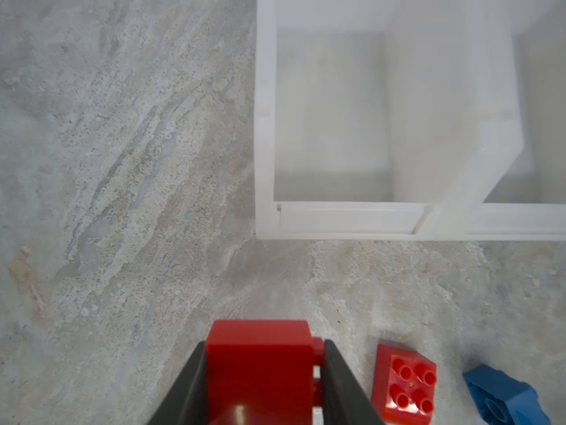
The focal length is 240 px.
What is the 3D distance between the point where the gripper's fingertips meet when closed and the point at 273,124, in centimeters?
9.7

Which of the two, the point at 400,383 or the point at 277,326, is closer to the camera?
the point at 277,326

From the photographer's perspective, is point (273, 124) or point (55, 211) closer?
point (273, 124)

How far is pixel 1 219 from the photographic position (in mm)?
169

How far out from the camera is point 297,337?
0.284ft

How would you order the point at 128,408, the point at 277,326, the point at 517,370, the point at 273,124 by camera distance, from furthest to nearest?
1. the point at 517,370
2. the point at 128,408
3. the point at 273,124
4. the point at 277,326

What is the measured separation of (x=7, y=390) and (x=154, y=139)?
7.99 inches

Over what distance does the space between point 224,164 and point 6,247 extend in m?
0.18

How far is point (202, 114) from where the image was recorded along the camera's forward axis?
0.644 feet

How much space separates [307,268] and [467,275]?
12.6cm

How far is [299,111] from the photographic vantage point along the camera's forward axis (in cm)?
20.2

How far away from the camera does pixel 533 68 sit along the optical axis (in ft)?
0.72

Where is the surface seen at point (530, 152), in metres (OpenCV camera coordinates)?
(0.204, -0.046, 0.217)

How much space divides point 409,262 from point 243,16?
0.790ft

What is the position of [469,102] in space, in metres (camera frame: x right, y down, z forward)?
(0.095, -0.053, 0.132)

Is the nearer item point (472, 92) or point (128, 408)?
point (472, 92)

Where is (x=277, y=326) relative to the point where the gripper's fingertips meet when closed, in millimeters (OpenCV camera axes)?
(6, -11, 1)

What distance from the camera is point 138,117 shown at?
191mm

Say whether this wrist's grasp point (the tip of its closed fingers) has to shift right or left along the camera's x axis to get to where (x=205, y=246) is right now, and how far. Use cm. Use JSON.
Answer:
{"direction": "left", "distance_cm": 5.2}

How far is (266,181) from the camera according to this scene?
129 mm

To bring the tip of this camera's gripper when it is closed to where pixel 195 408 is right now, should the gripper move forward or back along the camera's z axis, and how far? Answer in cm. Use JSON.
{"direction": "back", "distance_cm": 2.3}

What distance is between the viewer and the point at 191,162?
0.622 ft

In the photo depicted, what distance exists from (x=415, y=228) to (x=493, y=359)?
0.405ft

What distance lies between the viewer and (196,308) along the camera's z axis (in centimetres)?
17.4

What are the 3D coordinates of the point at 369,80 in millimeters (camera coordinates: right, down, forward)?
(73, -105, 212)

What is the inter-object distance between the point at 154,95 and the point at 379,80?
0.628ft

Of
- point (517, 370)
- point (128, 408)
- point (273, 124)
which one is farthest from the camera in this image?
point (517, 370)
